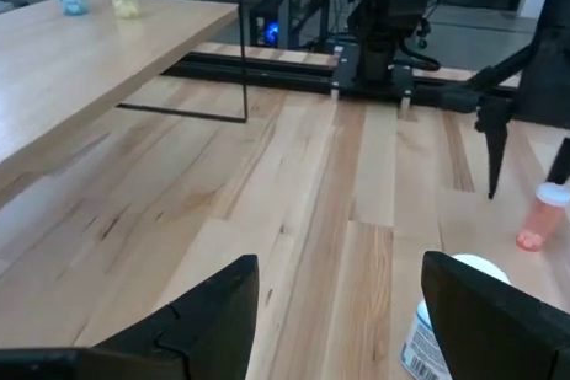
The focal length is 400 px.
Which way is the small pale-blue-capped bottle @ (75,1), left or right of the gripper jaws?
Left
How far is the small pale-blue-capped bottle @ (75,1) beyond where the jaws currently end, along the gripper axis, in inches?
12.8 in
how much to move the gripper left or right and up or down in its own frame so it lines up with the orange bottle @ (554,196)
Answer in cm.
Right by 20.0 cm / down by 5.3 cm
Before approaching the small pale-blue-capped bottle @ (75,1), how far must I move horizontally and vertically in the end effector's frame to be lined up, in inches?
Left by 9.0 in / up by 4.2 in
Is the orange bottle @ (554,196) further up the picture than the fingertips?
Yes
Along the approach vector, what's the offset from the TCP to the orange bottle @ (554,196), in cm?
21.7 cm
